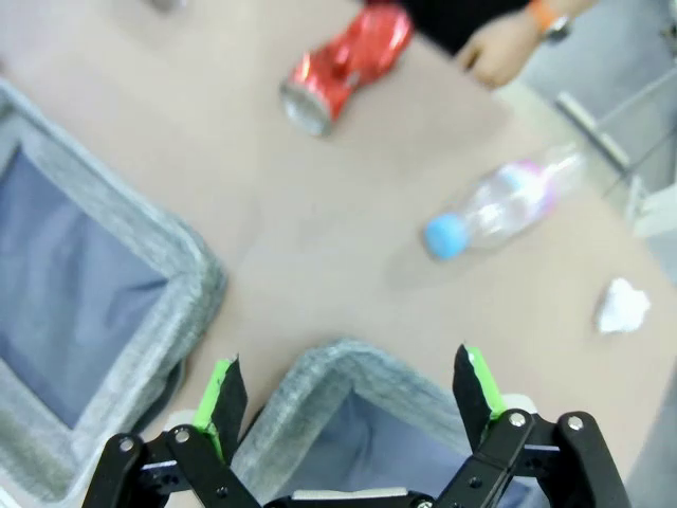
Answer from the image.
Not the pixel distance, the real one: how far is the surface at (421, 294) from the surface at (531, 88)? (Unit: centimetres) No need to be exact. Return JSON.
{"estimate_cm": 179}

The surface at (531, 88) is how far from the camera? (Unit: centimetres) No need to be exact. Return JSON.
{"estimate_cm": 158}

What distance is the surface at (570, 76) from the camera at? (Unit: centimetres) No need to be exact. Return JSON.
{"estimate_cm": 148}

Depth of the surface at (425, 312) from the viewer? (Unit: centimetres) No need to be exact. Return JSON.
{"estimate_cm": 30}

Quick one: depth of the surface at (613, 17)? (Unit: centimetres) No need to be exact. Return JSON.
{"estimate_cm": 117}

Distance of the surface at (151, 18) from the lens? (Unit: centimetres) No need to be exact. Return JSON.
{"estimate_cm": 30}

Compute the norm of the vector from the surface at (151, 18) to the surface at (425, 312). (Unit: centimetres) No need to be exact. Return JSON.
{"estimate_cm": 39}

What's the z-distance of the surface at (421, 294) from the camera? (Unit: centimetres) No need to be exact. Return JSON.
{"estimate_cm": 30}

